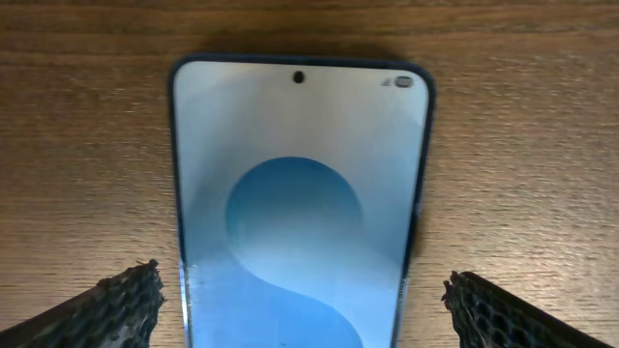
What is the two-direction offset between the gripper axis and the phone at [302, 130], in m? left by 0.001 m; up by 0.043 m
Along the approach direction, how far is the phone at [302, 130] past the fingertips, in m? about 0.019 m
